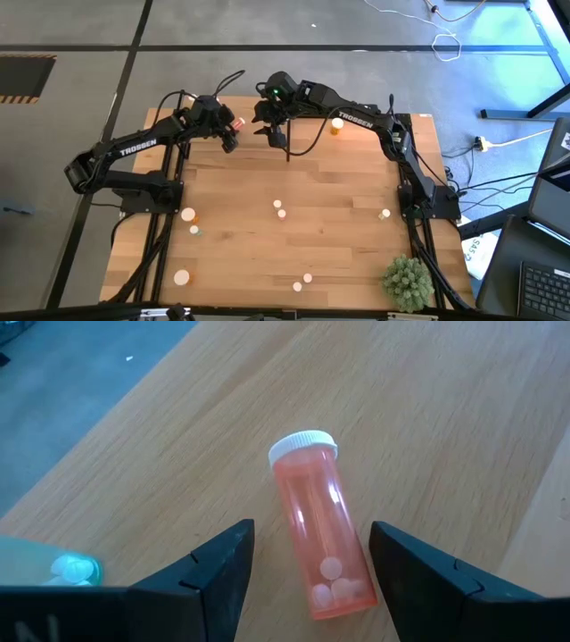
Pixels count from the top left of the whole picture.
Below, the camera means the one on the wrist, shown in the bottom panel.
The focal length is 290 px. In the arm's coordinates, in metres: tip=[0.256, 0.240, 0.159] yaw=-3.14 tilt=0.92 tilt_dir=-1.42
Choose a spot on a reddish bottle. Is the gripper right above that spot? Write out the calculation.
Reddish bottle: pixel (323, 538)
Where the gripper would land: (313, 534)
Gap right in the image ≈ 0.003 m
Gap up in the image ≈ -0.001 m
Image right, in the arm's axes = (cos(yaw), sin(yaw)) = (cos(-3.14), sin(-3.14)) = (-1.000, -0.002)
Image up, in the arm's axes = (-sin(yaw), cos(yaw)) = (0.002, -1.000)
Move = gap right × image right + gap up × image up = 0.003 × (-1.000, -0.002) + (-0.001) × (0.002, -1.000) = (-0.003, 0.001) m
Goal = tip + move = (0.256, 0.240) + (-0.003, 0.001) = (0.253, 0.241) m
Length of the move = √((-0.003)² + 0.001²) = 0.003 m
Lined up (within 0.02 m)? 0.003 < 0.02, so yes
